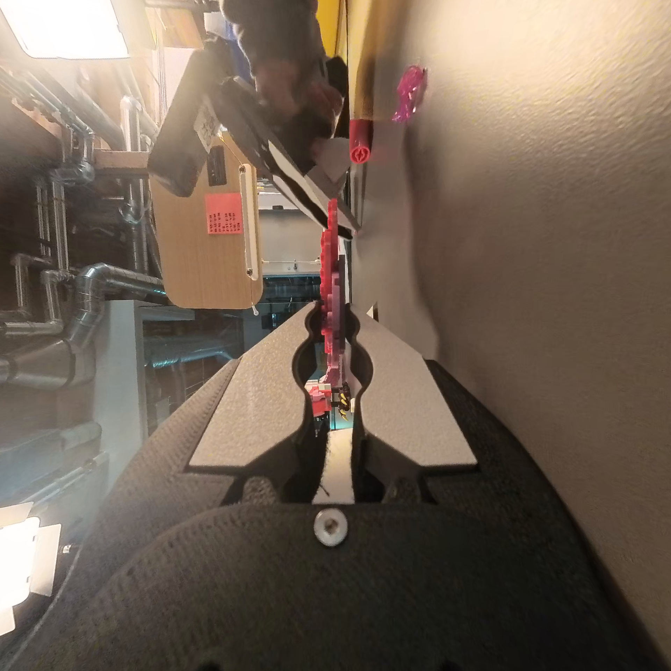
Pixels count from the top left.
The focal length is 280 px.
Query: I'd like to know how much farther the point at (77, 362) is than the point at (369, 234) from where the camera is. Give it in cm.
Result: I'd say 228.9 centimeters.
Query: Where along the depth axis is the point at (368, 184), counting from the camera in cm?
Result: Roughly 22.8 centimeters from the viewpoint.
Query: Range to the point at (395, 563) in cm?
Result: Looks like 4.6 centimeters.
